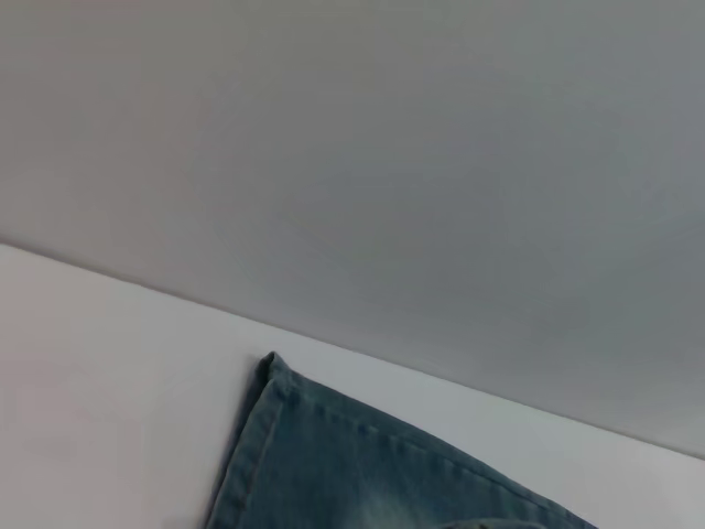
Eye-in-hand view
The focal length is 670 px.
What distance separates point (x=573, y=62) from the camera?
I'd estimate 32.9 cm.
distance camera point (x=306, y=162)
Somewhere near 34.8 cm.
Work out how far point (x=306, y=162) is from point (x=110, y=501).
Looks like 19.0 cm.
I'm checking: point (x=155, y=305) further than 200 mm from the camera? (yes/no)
Yes
